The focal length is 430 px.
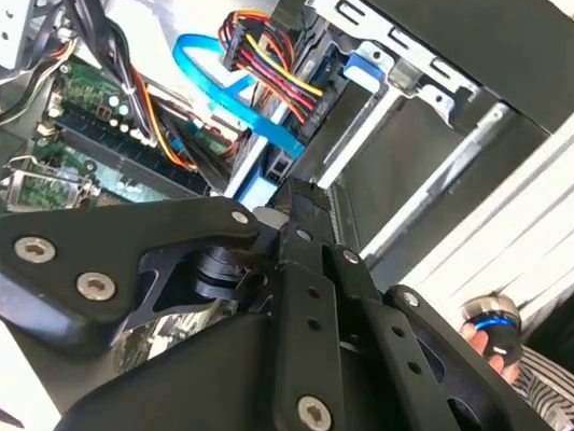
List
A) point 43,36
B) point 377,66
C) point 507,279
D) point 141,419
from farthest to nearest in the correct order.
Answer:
point 507,279 → point 43,36 → point 377,66 → point 141,419

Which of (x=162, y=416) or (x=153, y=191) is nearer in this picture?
(x=162, y=416)

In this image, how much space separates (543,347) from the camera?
0.75 m

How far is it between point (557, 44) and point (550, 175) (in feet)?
0.86

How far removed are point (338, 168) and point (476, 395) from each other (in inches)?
5.52

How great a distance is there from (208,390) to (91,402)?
18mm

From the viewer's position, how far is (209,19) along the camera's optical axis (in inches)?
12.91

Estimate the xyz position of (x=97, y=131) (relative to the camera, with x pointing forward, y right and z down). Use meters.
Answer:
(0.337, -0.152, -0.067)

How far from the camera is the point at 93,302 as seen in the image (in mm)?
70

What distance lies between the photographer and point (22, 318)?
2.66 inches

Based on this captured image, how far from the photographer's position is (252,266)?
11.6cm

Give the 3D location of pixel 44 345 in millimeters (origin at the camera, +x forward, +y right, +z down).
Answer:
(69, -40, 22)

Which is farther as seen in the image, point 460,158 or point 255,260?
point 460,158

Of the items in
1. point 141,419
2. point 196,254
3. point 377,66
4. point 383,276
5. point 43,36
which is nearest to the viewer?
point 141,419

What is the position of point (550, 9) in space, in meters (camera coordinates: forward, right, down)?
(0.164, 0.099, -0.078)

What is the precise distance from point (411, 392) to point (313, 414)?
23 millimetres

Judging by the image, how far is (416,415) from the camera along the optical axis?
7.4cm

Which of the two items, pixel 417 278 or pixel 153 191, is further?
pixel 417 278

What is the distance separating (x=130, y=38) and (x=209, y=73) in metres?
0.07

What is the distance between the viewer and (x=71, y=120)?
33.3 centimetres

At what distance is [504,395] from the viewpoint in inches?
3.82

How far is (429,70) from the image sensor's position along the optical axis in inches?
7.14

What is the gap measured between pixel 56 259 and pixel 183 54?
14.5cm
